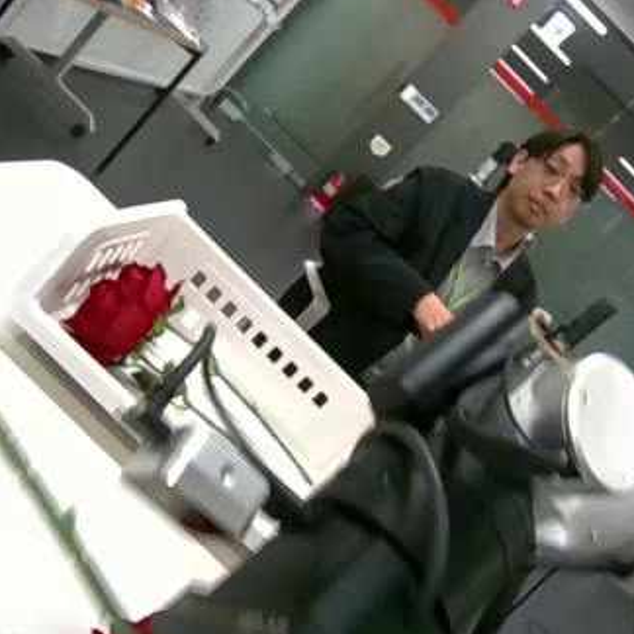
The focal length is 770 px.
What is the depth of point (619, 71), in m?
4.91
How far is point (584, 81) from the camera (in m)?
4.97
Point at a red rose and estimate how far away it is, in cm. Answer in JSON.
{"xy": [118, 314], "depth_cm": 73.5}
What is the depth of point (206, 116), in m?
5.46
